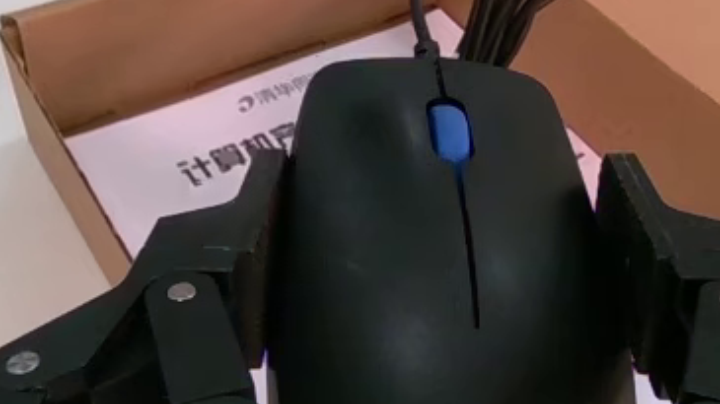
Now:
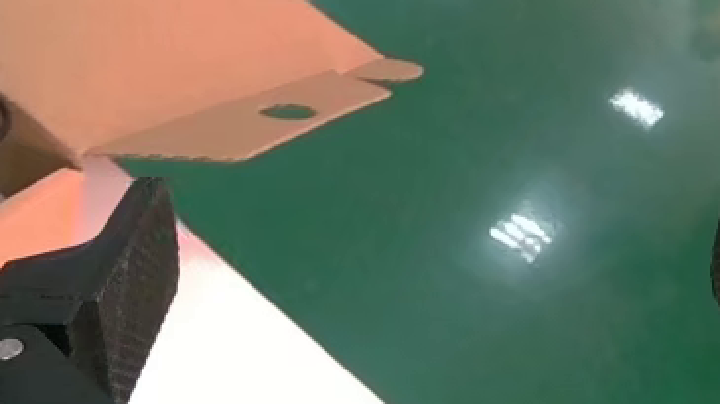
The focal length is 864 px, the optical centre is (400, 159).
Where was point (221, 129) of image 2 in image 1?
out of view
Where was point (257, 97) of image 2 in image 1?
out of view
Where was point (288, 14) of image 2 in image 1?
out of view
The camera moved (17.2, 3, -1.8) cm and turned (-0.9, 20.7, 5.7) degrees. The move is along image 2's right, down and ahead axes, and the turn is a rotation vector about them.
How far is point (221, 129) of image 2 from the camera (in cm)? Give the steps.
Same point in image 1: out of view, so can't triangulate
Depth by eye ≈ 31.3 cm
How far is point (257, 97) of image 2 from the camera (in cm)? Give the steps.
Same point in image 1: out of view, so can't triangulate
Depth by eye ≈ 35.7 cm
